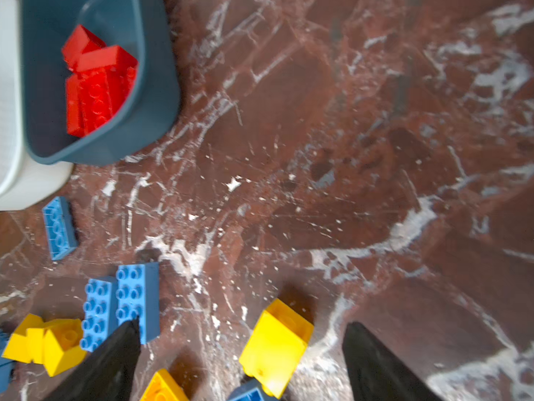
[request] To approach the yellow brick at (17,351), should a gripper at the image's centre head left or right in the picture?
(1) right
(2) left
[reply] 2
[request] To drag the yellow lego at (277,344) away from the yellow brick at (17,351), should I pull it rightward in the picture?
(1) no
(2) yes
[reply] 2
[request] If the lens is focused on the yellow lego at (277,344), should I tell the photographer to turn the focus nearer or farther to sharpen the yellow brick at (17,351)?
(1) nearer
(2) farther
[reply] 2
